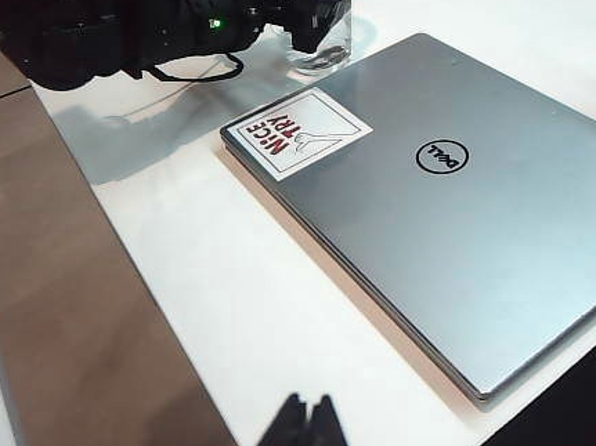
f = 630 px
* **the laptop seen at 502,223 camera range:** 426 millimetres
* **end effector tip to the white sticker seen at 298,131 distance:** 441 millimetres
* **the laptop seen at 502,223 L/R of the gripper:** right
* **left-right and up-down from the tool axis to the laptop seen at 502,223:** right: 92 millimetres, down: 167 millimetres
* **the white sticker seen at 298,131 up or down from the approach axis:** down
